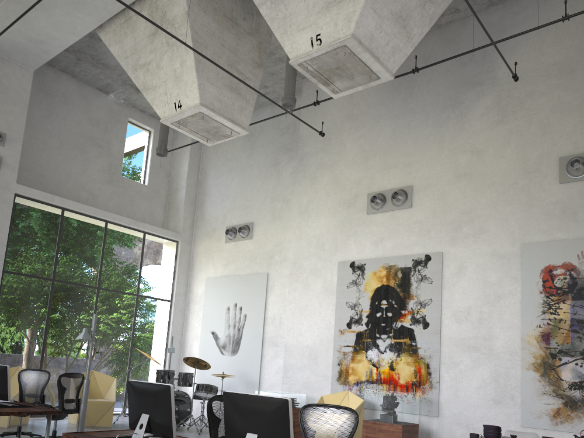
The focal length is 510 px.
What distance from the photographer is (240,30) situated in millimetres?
10133

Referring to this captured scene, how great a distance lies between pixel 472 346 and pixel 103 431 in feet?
20.6

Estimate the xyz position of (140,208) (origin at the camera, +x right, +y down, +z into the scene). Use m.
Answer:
(-4.34, -0.29, 14.91)

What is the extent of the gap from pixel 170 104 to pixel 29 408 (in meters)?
5.58

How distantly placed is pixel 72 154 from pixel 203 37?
19.9 ft

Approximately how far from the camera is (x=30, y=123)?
12878 mm

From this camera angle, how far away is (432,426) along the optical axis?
28.7ft

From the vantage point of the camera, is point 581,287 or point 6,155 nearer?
point 581,287

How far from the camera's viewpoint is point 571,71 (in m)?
9.08

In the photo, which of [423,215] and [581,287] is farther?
[423,215]

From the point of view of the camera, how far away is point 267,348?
1227cm

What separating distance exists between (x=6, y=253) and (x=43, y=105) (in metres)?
4.04

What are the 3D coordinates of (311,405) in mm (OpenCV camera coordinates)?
(186, 1756, 4678)

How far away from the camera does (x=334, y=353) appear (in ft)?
34.3

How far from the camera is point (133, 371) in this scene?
3320 centimetres

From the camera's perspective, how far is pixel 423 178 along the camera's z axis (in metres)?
10.3

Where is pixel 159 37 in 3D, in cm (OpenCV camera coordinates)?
(-235, -318, 965)

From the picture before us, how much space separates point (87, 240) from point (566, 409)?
100ft

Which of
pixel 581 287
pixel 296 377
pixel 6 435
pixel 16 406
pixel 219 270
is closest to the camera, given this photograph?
pixel 16 406

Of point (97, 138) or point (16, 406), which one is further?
point (97, 138)

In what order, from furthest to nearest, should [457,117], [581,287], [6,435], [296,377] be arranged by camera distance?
[296,377], [457,117], [6,435], [581,287]

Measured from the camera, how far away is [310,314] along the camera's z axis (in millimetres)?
11155

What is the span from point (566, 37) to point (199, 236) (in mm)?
10041
